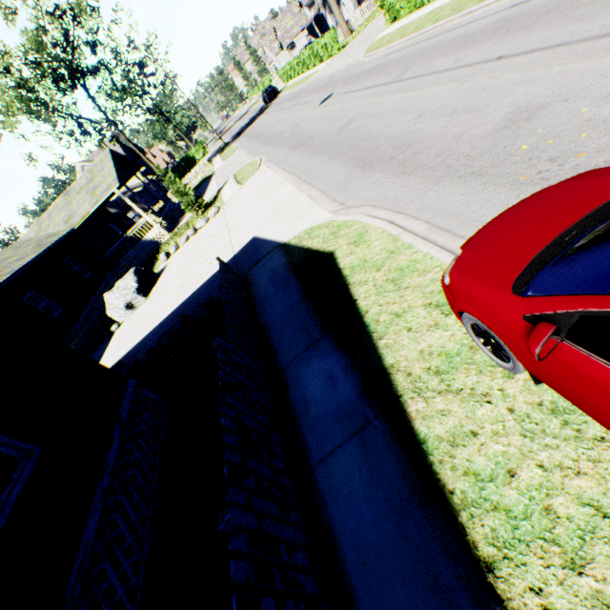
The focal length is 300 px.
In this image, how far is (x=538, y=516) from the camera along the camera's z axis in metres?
2.27

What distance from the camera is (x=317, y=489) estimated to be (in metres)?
3.45

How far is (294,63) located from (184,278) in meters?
38.4

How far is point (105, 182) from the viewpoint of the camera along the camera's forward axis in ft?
68.2

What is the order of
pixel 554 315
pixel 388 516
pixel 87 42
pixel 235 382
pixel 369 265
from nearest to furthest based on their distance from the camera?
pixel 554 315, pixel 388 516, pixel 235 382, pixel 369 265, pixel 87 42

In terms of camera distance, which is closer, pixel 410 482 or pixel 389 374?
pixel 410 482

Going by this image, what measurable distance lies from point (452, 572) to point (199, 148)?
68190mm

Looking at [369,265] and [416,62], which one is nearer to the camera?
[369,265]

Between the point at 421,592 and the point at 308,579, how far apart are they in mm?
946

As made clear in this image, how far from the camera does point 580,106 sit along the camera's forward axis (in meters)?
4.80

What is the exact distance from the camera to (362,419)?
3.65 m

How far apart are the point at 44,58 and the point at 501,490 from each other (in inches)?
1599

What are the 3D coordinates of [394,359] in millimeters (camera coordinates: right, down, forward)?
(1137, 699, 3891)

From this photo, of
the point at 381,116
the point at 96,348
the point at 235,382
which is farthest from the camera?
the point at 96,348

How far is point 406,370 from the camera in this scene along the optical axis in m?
3.69

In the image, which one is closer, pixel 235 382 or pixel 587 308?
pixel 587 308

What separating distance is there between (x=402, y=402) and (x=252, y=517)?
6.28 ft

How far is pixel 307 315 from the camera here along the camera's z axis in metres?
5.64

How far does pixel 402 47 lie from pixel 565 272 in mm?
17841

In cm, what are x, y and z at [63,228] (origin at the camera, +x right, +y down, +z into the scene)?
(-1669, -530, 2106)

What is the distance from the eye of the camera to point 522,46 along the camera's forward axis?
23.7ft

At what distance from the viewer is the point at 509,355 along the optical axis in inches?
104

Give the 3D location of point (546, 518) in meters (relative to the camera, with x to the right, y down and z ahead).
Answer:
(1.77, 1.57, 2.23)
